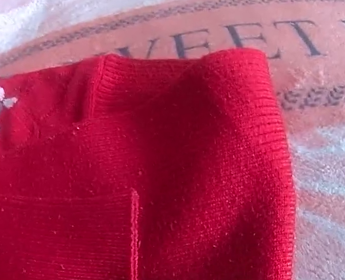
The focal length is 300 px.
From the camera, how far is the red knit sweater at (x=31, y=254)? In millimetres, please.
Roughly 109 millimetres
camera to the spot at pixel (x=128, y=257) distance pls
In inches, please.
Roughly 4.2 inches
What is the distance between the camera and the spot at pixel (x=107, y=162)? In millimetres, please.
Roughly 133 millimetres
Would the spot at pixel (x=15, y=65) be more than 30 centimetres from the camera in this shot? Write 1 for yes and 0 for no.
0
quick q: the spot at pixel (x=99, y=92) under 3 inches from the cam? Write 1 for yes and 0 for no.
0
